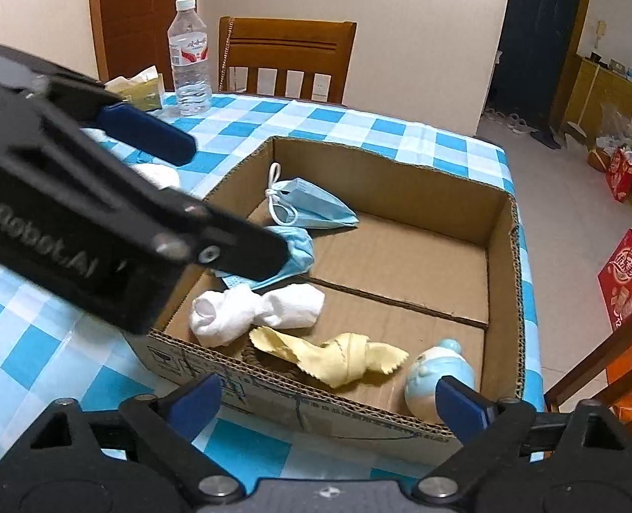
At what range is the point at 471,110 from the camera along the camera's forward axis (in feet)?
6.076

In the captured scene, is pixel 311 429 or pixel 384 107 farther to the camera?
pixel 384 107

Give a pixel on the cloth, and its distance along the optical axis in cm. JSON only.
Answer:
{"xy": [336, 349], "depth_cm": 23.3}

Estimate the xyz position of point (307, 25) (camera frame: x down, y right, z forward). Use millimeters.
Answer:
(-615, -30, 848)

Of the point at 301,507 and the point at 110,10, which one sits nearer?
the point at 301,507

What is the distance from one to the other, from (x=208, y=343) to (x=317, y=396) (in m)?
0.097

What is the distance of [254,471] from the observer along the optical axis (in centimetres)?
20.5

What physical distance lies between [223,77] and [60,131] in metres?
1.045

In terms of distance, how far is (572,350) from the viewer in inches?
45.24

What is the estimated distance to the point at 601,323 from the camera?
1.244 m

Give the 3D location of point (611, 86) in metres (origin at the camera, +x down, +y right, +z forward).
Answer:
(-1.642, 2.616, 2.297)

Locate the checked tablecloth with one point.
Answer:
[7,355]

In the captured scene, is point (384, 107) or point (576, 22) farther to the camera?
point (576, 22)

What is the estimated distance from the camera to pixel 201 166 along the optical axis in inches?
18.64

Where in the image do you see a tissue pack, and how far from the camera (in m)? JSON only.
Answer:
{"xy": [140, 87], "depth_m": 0.604}

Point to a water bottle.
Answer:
(188, 57)

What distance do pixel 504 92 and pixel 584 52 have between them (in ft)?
3.282

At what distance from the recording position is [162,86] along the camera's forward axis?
642mm

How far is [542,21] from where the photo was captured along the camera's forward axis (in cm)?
254.3

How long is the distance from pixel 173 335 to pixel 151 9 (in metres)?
2.377

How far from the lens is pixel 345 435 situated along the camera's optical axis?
8.04 inches
